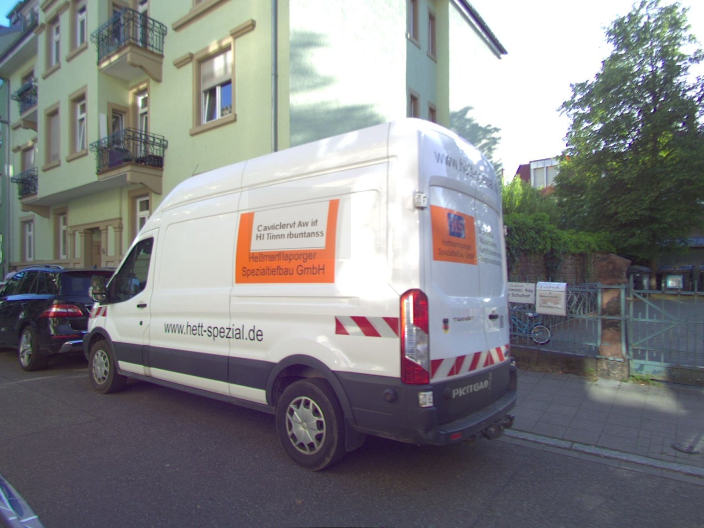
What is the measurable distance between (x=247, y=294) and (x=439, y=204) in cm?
188

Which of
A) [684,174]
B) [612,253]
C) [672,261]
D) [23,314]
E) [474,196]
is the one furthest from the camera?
[672,261]

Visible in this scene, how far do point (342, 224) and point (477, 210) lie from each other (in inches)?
46.7

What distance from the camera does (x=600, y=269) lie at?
19.6 ft

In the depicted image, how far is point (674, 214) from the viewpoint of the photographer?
19.4 m

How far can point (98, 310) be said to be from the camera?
5.84m

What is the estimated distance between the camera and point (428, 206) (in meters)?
3.09

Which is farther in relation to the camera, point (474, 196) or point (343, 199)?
point (474, 196)

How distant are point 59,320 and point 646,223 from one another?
22824 mm

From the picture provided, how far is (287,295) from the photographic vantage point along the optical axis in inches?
142

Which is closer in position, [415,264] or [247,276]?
[415,264]

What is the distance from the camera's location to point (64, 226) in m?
18.1

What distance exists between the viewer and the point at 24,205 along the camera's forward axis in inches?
687

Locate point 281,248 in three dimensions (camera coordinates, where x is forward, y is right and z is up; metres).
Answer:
(3.74, -0.60, 0.13)

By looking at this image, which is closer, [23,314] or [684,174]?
[23,314]

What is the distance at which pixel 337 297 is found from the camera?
10.9 feet

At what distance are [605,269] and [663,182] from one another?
16385mm

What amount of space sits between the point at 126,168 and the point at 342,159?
10918 millimetres

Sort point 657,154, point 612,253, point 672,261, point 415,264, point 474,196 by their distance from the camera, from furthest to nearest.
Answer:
point 672,261 → point 657,154 → point 612,253 → point 474,196 → point 415,264

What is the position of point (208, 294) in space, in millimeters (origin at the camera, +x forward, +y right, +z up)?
(4262, -1401, -290)

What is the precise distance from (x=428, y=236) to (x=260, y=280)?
1.59 meters

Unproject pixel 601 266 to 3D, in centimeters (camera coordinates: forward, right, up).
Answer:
(600, 336, -3)

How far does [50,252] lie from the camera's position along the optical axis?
18.0m
